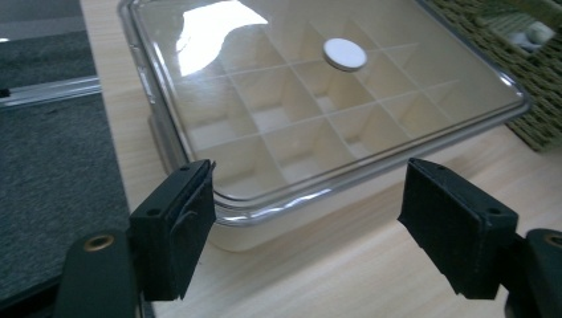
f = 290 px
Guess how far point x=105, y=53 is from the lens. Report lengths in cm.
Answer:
29.0 cm from the camera.
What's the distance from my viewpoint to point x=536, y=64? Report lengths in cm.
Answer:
Estimated at 31.3 cm.
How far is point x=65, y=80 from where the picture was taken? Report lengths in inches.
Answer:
About 41.9 in from the camera.
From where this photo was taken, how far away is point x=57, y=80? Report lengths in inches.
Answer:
Depth: 41.6 in.
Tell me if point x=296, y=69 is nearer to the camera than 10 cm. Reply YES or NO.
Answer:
NO.
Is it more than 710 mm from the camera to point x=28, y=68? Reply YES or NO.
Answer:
YES.
